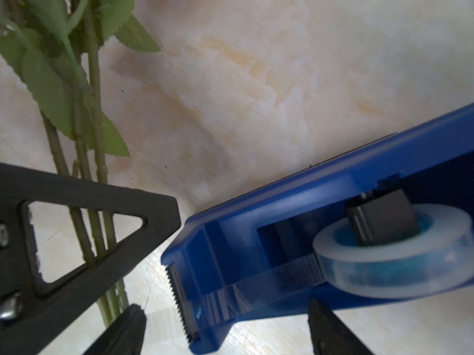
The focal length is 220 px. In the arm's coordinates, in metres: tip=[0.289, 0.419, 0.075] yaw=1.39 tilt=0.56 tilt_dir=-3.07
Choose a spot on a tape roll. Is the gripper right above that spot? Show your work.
Tape roll: pixel (418, 266)
Spot straight below the gripper: (227, 315)
Gap right in the image ≈ 0.066 m
Gap up in the image ≈ 0.025 m
Image right, in the arm's axes = (cos(yaw), sin(yaw)) = (cos(1.39), sin(1.39)) = (0.180, 0.984)
Image up, in the arm's axes = (-sin(yaw), cos(yaw)) = (-0.984, 0.180)
Move = gap right × image right + gap up × image up = 0.066 × (0.180, 0.984) + 0.025 × (-0.984, 0.180) = (-0.013, 0.069) m
Target = tip + move = (0.289, 0.419) + (-0.013, 0.069) = (0.276, 0.488) m
Length of the move = √((-0.013)² + 0.069²) = 0.070 m
Lined up (within 0.02 m)? 0.070 ≥ 0.02, so no
